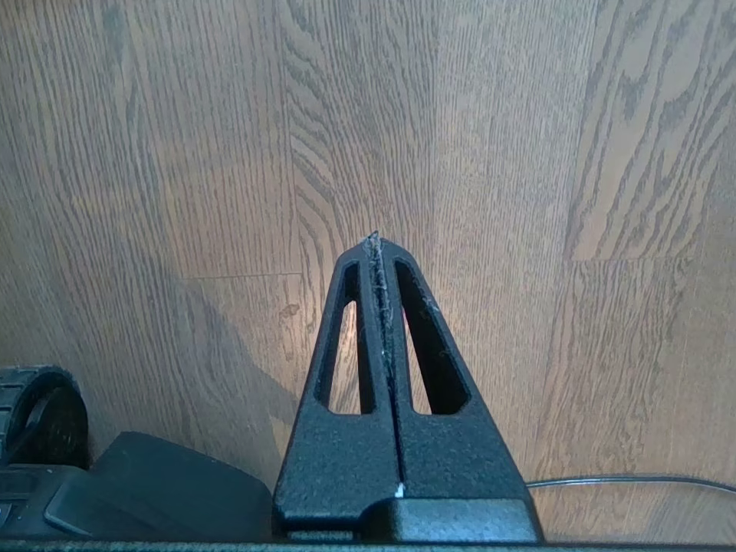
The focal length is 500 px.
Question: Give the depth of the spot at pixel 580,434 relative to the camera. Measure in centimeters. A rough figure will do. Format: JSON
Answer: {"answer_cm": 56}

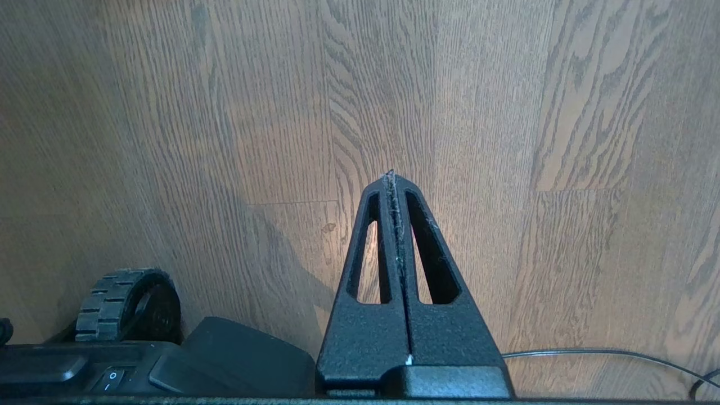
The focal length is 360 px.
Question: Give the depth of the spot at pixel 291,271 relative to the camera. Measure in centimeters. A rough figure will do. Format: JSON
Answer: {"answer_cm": 52}

